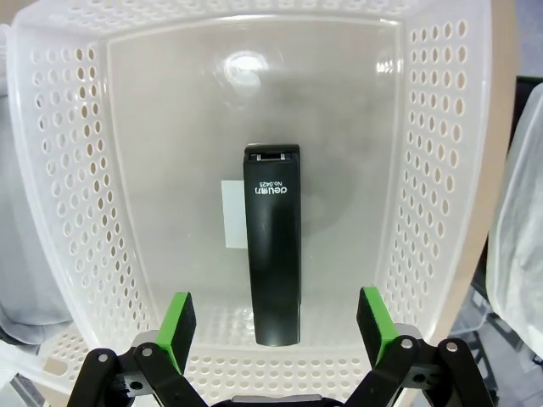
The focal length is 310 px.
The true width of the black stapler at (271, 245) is 2.8cm.
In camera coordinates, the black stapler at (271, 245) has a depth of 15.8cm.
